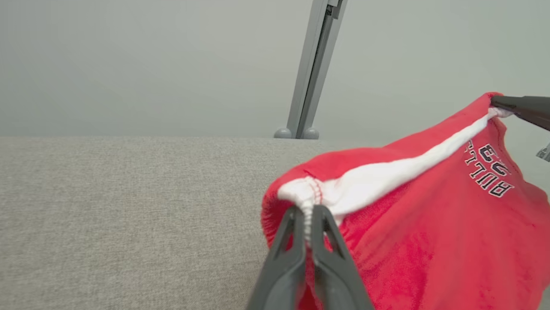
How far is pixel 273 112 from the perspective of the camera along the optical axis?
0.615 m

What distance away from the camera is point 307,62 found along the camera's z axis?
579 mm

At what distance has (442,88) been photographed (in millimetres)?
712

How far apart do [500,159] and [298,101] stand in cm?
42.9

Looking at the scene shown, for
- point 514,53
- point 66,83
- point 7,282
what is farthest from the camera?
point 514,53

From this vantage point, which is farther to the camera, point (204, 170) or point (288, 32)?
point (288, 32)

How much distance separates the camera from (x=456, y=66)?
68.3 centimetres

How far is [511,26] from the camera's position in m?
0.657

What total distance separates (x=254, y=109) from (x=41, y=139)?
369 mm

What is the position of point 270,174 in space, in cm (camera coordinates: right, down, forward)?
(-0.4, 1.8, 26.6)

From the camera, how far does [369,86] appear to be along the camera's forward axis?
2.133ft

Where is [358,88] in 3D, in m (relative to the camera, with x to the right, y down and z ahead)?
(0.186, -0.146, 0.647)

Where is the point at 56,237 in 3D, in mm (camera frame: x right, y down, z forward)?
(-124, 47, 179)

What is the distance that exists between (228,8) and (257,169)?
32.9 cm

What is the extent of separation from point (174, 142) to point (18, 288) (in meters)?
0.173

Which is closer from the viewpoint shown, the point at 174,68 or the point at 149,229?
the point at 149,229

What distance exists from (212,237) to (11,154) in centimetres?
18.3

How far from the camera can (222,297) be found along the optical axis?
6.17 inches

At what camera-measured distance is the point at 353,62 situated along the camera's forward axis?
608 millimetres

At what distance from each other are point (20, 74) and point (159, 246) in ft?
1.435

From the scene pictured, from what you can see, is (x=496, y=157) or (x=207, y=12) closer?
(x=496, y=157)

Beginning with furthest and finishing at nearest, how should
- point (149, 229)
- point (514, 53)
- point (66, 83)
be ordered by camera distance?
point (514, 53) → point (66, 83) → point (149, 229)

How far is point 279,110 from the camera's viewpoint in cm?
61.8
